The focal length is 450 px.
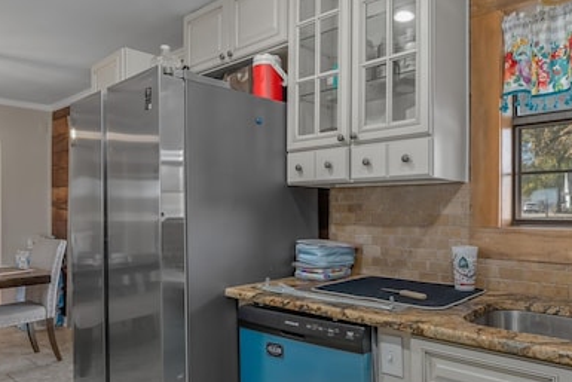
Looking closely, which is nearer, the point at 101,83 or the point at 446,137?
the point at 446,137

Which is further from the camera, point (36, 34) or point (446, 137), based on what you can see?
point (36, 34)

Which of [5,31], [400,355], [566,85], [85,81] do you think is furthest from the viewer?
[85,81]

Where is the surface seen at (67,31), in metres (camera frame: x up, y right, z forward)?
(1.08, -1.48, 3.42)

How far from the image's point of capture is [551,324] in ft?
4.89

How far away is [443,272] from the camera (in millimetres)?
2003

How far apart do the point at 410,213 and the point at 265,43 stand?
1144 millimetres

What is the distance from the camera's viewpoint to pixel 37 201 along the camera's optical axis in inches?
224

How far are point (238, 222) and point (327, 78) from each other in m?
0.77

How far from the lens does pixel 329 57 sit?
2.12 metres

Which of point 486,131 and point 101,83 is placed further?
point 101,83

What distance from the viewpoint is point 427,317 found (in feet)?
4.53

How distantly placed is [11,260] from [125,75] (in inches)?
137

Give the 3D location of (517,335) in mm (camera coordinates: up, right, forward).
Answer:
(-398, 640, 1160)

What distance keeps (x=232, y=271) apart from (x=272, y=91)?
912 millimetres

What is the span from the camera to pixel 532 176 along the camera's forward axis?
6.10 feet

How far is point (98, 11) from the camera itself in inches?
120

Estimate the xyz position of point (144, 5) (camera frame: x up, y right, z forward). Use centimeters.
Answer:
(110, -82, 292)

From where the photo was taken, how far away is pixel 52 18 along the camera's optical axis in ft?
10.5

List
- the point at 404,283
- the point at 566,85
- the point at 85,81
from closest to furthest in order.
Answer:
1. the point at 566,85
2. the point at 404,283
3. the point at 85,81

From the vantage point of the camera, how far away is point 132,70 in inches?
125

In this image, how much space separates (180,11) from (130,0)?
0.28m

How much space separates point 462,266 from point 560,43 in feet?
3.16
